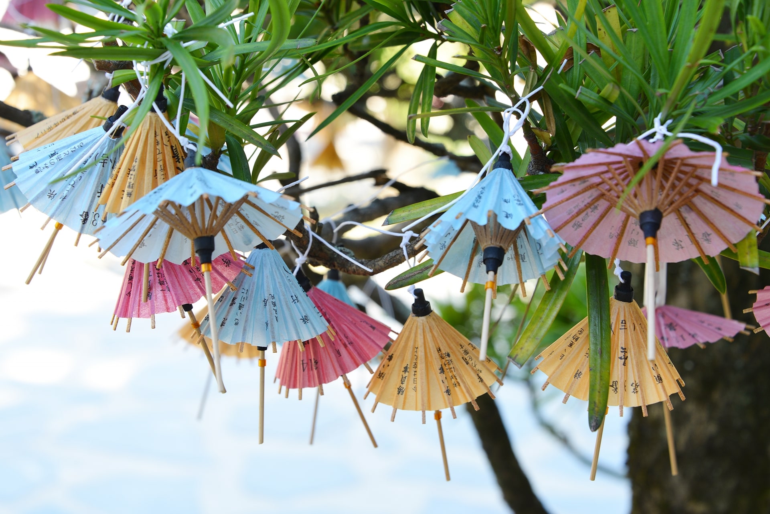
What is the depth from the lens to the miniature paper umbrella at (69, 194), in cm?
82.3
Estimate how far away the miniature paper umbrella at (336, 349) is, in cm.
87.2
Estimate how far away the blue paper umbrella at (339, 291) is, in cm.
98.7
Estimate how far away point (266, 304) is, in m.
0.837
